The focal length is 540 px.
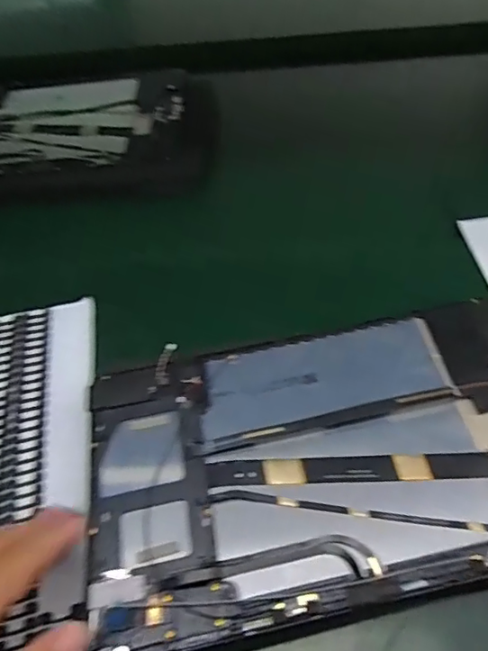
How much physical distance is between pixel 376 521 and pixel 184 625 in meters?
0.10

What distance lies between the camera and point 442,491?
246mm

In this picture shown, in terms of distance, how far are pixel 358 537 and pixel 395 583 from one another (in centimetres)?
2.5

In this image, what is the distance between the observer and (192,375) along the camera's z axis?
308mm

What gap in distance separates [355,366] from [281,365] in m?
0.04

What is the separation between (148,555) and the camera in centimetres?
24.9

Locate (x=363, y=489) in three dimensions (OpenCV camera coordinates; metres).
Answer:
(0.059, 0.081, 0.255)

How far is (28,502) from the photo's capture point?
0.996 feet

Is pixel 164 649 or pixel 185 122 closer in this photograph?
pixel 164 649

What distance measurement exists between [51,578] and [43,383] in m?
0.12

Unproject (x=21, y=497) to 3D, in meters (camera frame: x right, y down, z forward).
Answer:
(-0.122, 0.097, 0.306)

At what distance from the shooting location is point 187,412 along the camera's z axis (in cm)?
29.6

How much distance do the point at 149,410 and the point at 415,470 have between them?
0.474 ft

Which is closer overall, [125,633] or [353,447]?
[125,633]

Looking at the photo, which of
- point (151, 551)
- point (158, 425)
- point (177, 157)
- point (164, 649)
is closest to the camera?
point (164, 649)

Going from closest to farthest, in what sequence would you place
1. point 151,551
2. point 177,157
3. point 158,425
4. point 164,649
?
point 164,649
point 151,551
point 158,425
point 177,157

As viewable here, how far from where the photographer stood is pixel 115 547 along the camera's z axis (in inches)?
10.01

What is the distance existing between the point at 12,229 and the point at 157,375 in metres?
0.21

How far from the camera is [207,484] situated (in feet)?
0.88

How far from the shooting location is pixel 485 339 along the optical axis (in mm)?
290

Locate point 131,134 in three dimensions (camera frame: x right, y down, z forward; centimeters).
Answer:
(-9.6, -16.5, 50.2)

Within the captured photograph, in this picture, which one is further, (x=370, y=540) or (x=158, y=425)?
(x=158, y=425)

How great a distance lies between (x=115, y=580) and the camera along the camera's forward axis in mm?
243
